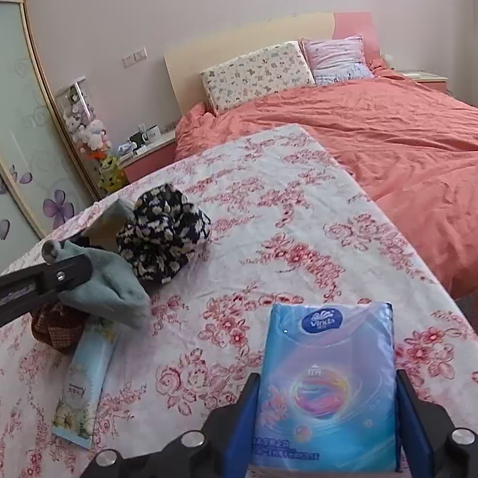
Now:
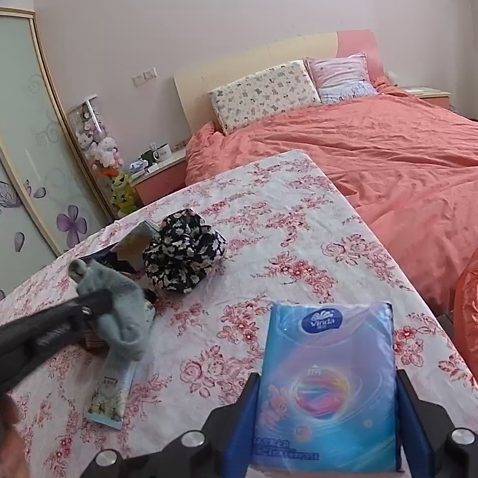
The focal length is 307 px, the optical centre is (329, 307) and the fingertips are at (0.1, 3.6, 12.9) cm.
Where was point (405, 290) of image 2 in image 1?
[427, 282]
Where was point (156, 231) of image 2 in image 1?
[131, 210]
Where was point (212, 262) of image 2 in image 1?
[194, 246]
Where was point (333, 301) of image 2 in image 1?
[340, 294]
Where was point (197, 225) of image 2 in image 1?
[178, 203]
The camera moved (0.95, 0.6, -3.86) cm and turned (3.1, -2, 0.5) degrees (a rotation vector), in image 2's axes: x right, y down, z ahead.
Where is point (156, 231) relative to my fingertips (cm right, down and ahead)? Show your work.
Match in image 1: (131, 210)
Lens distortion: too large to triangulate
Depth ≈ 25.2 cm
Right of the camera ≈ -16.4 cm
Down from the camera ≈ -7.3 cm
From the fingertips = (right, down, depth) - fingertips = (-16.4, -7.3, 25.2) - (0.1, 3.6, 12.9) = (-16.5, -10.9, 12.3) cm
Would closing now pinch that exact spot? no
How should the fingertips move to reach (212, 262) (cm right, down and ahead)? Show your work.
Match in image 1: (194, 246)
Lens distortion: too large to triangulate
Depth ≈ 23.6 cm
Right of the camera ≈ -9.6 cm
Down from the camera ≈ -3.7 cm
From the fingertips = (right, down, depth) - fingertips = (-9.6, -3.7, 23.6) - (0.1, 3.6, 12.9) = (-9.7, -7.3, 10.7) cm
Would closing now pinch that exact spot? no
